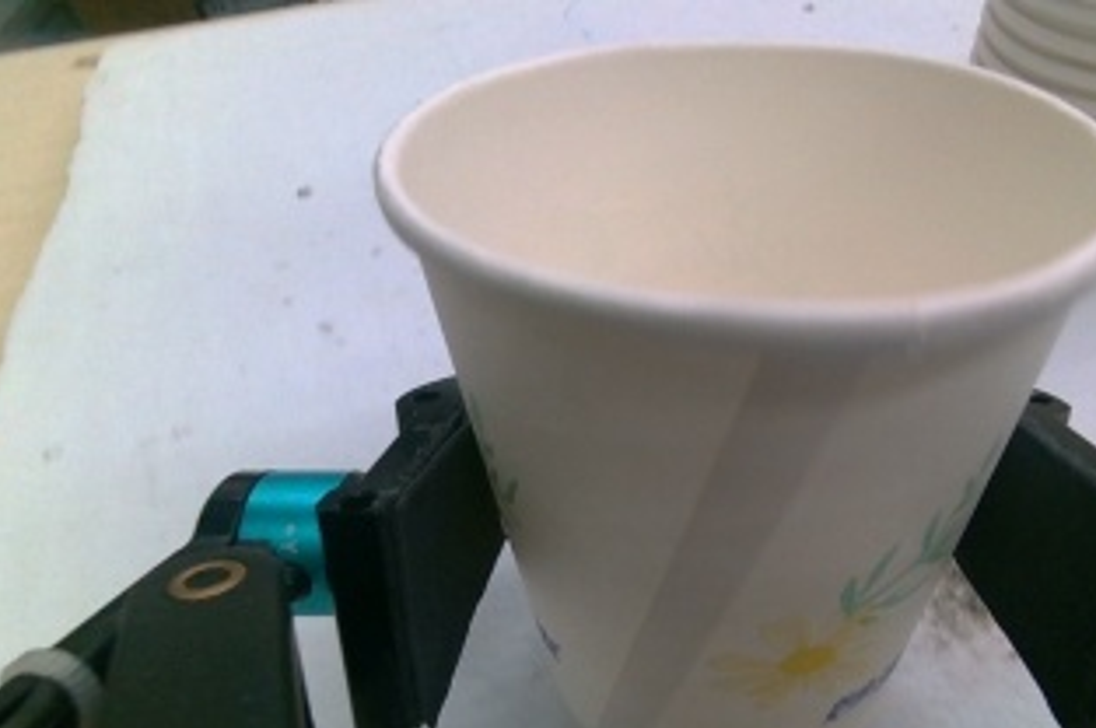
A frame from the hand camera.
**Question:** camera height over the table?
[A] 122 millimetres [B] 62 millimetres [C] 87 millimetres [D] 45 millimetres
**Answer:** A

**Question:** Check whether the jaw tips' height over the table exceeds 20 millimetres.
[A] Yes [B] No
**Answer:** A

